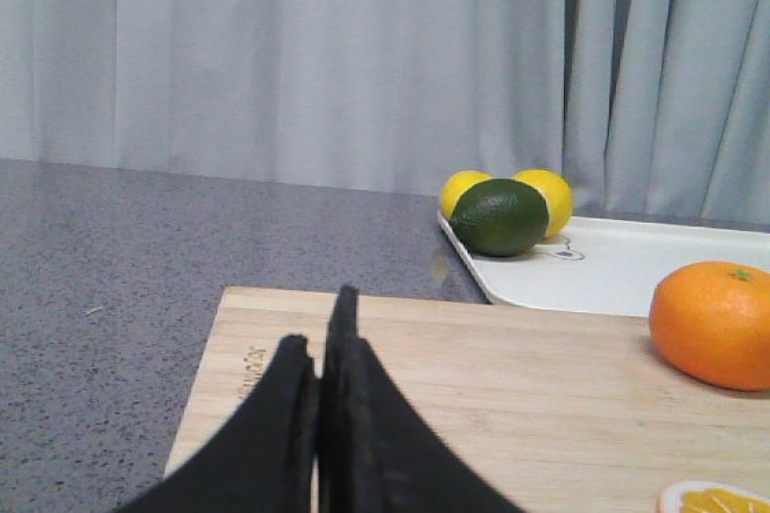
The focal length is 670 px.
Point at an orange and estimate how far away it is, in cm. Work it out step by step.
Pixel: (710, 307)
Endpoints: (709, 262), (709, 381)
Apparent size = 381 - 262 = 119 px
Physical size: about 6.6 cm
Depth = focal length * physical size / apparent size = 670 * 6.6 / 119 = 37.2 cm
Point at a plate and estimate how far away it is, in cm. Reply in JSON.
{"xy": [602, 266], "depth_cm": 58.7}
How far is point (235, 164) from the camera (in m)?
0.787
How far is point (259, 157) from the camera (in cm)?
78.7
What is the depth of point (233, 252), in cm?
55.0
